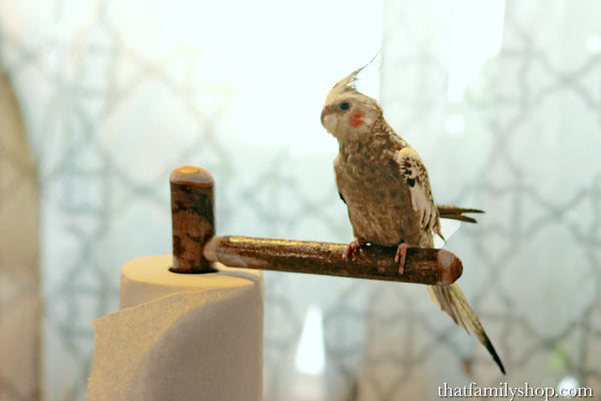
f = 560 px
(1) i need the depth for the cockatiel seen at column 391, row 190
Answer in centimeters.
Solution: ~45.2cm
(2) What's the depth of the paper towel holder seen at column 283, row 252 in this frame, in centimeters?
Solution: ~48.4cm
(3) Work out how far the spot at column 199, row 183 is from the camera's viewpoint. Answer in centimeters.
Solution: ~50.8cm
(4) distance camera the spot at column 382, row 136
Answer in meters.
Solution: ~0.456m
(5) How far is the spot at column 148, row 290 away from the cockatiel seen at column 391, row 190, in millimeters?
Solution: ~223mm
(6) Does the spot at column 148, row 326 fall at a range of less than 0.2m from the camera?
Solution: no
